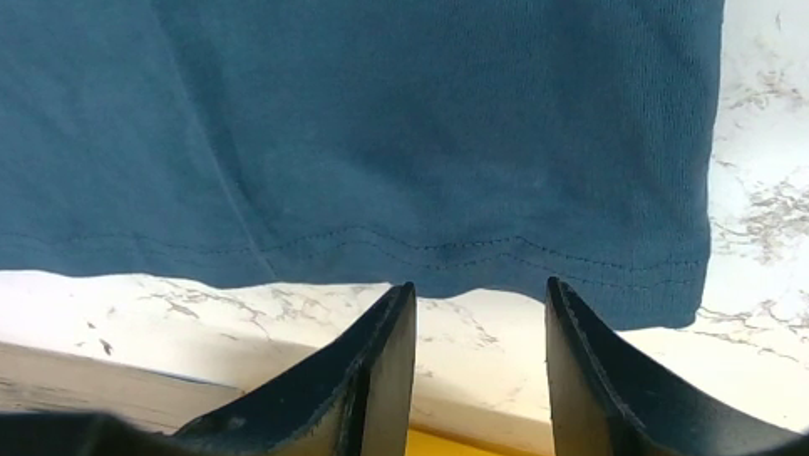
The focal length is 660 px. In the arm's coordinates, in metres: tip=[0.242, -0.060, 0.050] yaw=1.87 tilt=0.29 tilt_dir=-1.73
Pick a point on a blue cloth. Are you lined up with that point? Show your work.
Blue cloth: at (265, 42)
Spot straight below the gripper: (515, 187)
Offset right in the image ≈ -0.063 m
Offset up in the image ≈ 0.036 m
Image right, in the arm's axes = (cos(yaw), sin(yaw)) = (cos(1.87), sin(1.87)) = (-0.295, 0.956)
Image up, in the arm's axes = (-sin(yaw), cos(yaw)) = (-0.956, -0.295)
Move = offset right × image right + offset up × image up = -0.063 × (-0.295, 0.956) + 0.036 × (-0.956, -0.295) = (-0.016, -0.071) m
Goal = tip + move = (0.242, -0.060) + (-0.016, -0.071) = (0.226, -0.131) m
Distance to move = √((-0.016)² + (-0.071)²) = 0.073 m
Lined up (within 0.02 m)? 0.073 ≥ 0.02, so no
